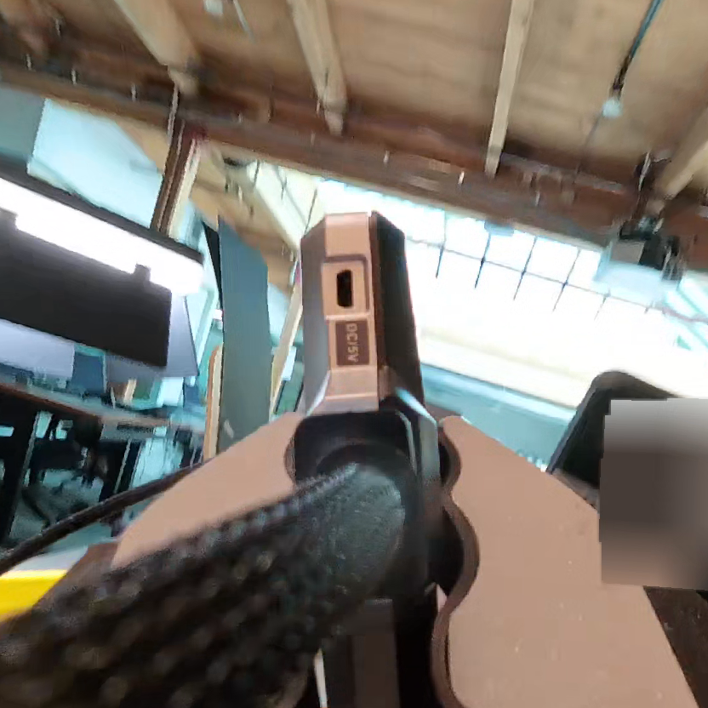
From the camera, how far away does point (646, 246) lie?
16.036 feet

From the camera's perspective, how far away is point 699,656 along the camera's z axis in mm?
71

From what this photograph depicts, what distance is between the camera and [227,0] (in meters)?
4.710

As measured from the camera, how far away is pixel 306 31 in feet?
14.828

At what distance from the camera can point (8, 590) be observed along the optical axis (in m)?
0.565

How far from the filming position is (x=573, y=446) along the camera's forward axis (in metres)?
0.281
